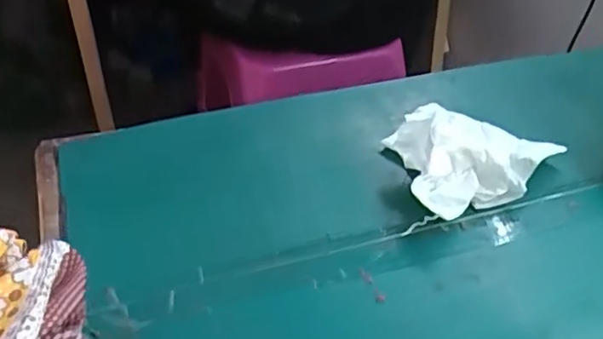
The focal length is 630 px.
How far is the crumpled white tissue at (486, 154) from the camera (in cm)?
43.3
